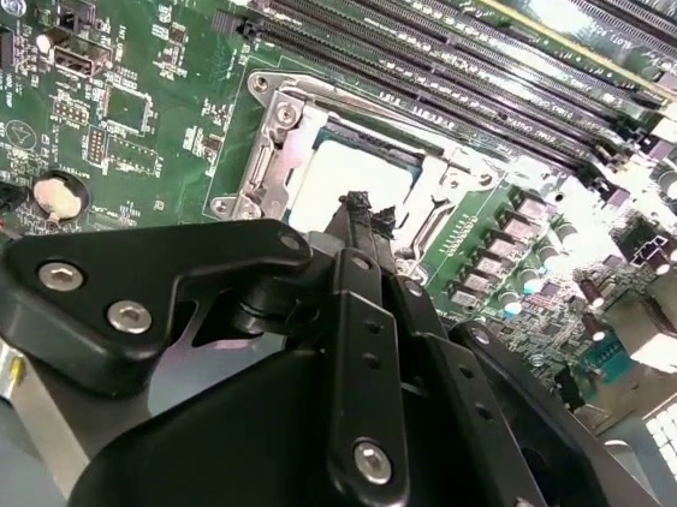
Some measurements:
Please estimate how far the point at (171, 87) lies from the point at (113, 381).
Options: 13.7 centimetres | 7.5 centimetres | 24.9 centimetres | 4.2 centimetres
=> 13.7 centimetres
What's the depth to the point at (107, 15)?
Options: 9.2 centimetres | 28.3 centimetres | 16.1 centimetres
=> 16.1 centimetres
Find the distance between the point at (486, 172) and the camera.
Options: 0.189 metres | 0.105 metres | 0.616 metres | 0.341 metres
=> 0.189 metres
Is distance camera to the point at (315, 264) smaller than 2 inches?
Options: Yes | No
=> No
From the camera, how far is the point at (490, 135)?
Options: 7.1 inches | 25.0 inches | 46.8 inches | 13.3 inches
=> 7.1 inches
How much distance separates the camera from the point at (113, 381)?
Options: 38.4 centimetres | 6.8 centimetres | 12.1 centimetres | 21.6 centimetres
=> 6.8 centimetres
